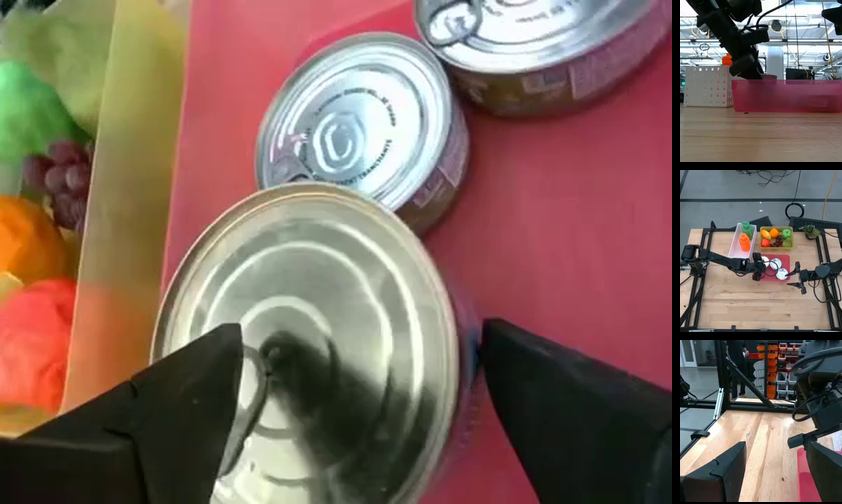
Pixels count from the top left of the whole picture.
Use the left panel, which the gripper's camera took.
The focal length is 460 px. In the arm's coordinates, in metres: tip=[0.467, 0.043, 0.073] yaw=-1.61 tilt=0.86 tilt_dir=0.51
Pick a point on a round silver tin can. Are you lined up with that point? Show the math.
Round silver tin can: pixel (314, 322)
Spot straight below the gripper: (359, 335)
Error right in the image ~ -0.009 m
Error up in the image ~ 0.004 m
Image right, in the arm's axes = (cos(yaw), sin(yaw)) = (cos(-1.61), sin(-1.61)) = (-0.039, -0.999)
Image up, in the arm's axes = (-sin(yaw), cos(yaw)) = (0.999, -0.039)
Move = error right * image right + error up * image up = -0.009 * (-0.039, -0.999) + 0.004 * (0.999, -0.039) = (0.004, 0.009) m
Goal = tip + move = (0.467, 0.043) + (0.004, 0.009) = (0.471, 0.052) m
Distance to move = sqrt(0.004**2 + 0.009**2) = 0.010 m
Lined up (within 0.02 m)? 0.010 < 0.02, so yes
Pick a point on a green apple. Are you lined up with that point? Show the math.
Green apple: pixel (13, 114)
Spot straight below the gripper: (359, 335)
Error right in the image ~ -0.234 m
Error up in the image ~ 0.159 m
Image right, in the arm's axes = (cos(yaw), sin(yaw)) = (cos(-1.61), sin(-1.61)) = (-0.039, -0.999)
Image up, in the arm's axes = (-sin(yaw), cos(yaw)) = (0.999, -0.039)
Move = error right * image right + error up * image up = -0.234 * (-0.039, -0.999) + 0.159 * (0.999, -0.039) = (0.168, 0.228) m
Goal = tip + move = (0.467, 0.043) + (0.168, 0.228) = (0.635, 0.271) m
Distance to move = sqrt(0.168**2 + 0.228**2) = 0.283 m
Lined up (within 0.02 m)? 0.283 >= 0.02, so no
